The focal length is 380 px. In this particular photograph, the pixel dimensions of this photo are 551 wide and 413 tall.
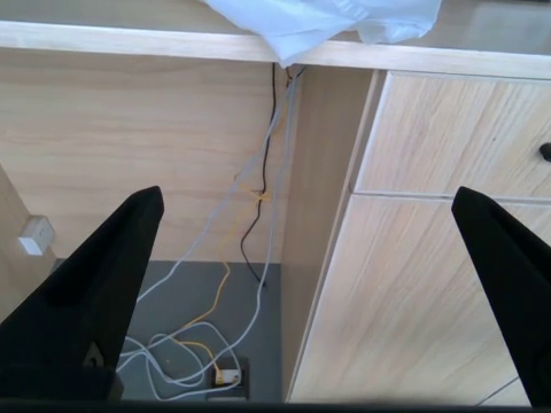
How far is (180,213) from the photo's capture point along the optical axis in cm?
113.0

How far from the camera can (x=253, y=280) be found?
124.6 cm

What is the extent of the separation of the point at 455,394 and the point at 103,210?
3.274 ft

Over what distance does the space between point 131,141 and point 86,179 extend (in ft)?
0.642

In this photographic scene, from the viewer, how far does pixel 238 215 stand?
1.129 m

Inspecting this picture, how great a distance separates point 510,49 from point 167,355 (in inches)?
42.60

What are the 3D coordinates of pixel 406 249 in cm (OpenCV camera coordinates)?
(15.0, 4.9, 43.2)

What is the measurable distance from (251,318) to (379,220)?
85.3 centimetres

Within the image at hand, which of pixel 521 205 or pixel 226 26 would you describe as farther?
pixel 521 205

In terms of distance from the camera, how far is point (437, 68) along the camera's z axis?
0.884 feet

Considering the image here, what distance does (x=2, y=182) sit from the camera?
100.9cm

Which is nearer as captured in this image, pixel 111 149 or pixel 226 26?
pixel 226 26

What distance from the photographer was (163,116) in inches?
35.41

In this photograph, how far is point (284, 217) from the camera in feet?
3.683

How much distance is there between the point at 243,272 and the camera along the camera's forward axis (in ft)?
4.138

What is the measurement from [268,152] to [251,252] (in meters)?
0.411

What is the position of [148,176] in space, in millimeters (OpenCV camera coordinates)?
(-326, -79, 1027)

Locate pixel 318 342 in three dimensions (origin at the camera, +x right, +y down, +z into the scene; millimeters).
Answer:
(71, 217, 614)

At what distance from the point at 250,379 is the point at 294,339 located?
15.34 inches

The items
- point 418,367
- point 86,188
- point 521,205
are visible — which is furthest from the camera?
point 86,188

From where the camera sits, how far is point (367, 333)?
1.931 ft

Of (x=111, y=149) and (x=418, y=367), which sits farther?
(x=111, y=149)

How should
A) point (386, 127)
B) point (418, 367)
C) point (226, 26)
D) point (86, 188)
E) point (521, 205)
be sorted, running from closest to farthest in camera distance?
1. point (226, 26)
2. point (386, 127)
3. point (521, 205)
4. point (418, 367)
5. point (86, 188)
